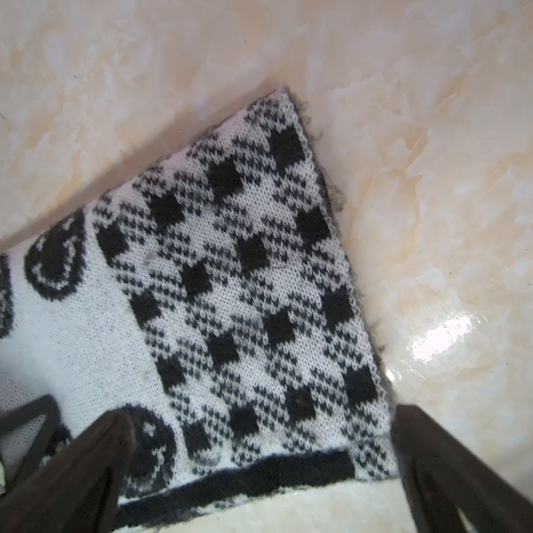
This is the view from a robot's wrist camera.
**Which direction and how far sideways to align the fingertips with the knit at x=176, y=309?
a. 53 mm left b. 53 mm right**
a. 53 mm left

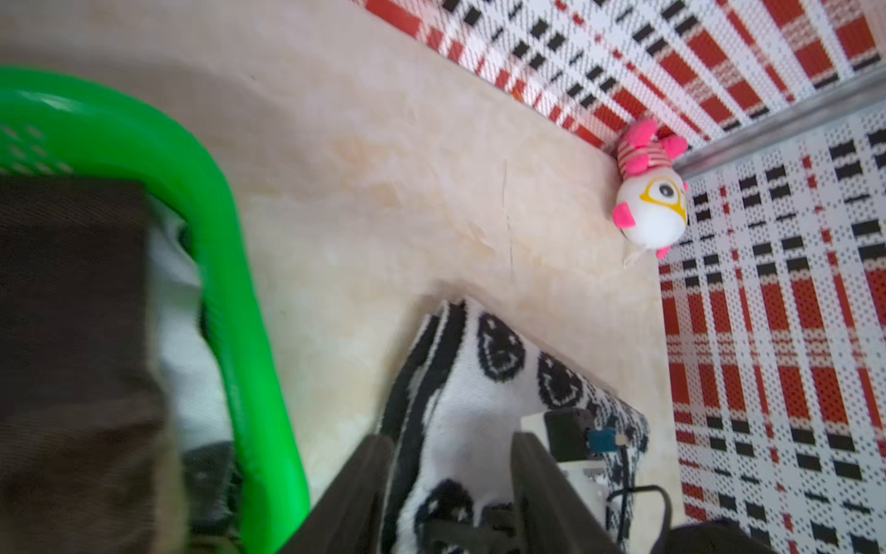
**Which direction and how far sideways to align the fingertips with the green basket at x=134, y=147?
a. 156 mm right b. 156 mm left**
b. 156 mm left

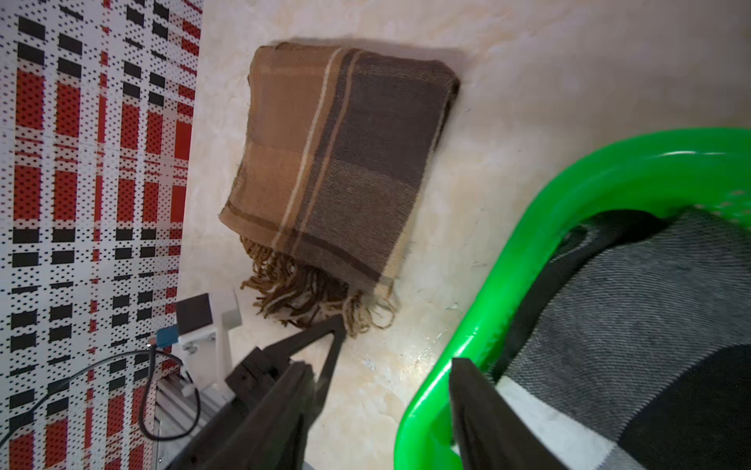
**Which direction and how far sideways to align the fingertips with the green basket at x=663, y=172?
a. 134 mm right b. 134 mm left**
a. 134 mm right

